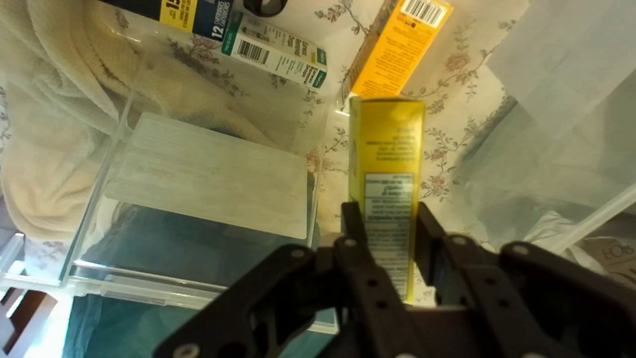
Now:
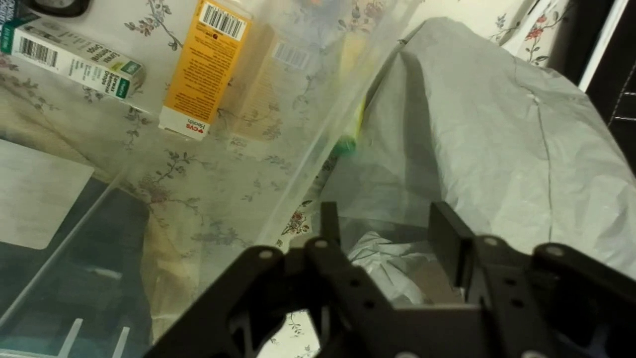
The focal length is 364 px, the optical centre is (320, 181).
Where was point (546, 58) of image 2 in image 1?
out of view
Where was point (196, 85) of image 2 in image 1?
[385, 73]
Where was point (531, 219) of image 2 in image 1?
out of view
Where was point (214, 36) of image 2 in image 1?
[413, 24]
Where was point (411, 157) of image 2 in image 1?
[612, 145]
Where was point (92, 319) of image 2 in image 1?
hidden
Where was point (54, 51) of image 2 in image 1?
[267, 51]
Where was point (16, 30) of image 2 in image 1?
[237, 34]
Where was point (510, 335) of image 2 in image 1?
on the gripper
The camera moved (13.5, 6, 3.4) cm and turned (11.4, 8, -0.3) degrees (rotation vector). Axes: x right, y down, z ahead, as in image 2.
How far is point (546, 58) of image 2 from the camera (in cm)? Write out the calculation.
Match in image 1: out of view, so can't triangulate
Depth ~ 43.6 cm
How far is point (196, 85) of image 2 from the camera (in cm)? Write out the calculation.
Match in image 1: (385, 73)
Lens distortion: small
Without the rotation = (385, 73) rotated by (-11.4, -8, 0.3) degrees = (332, 150)
Parallax in x = 332 - 196 = 136 px
Pixels from centre = 332 - 320 = 12 px
Depth = (focal length * move right - pixels from centre * move ahead) / parallax = (364 * 13.5 - 12 * 3.4) / 136 = (4914 - 40.8) / 136 = 4873.2 / 136 = 35.8 cm
